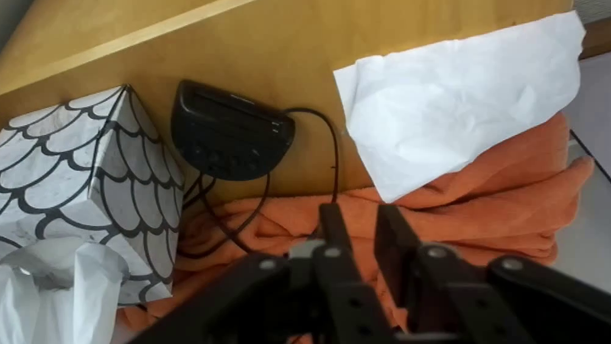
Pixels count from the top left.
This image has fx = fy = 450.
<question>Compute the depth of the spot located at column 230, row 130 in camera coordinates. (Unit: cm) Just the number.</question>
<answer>34.2</answer>
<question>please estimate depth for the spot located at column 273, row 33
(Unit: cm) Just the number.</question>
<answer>33.6</answer>
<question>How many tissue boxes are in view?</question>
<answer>One tissue box</answer>
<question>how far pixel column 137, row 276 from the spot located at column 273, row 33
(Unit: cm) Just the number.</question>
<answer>20.1</answer>
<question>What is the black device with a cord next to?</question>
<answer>It is next to the box with the black and white scalloped pattern.</answer>
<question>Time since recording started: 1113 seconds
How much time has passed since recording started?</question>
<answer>1113 seconds have passed since recording started.</answer>
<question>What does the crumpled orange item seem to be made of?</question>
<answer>It seems to be made of soft fabric, like a towel.</answer>
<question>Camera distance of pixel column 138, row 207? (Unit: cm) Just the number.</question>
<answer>30.4</answer>
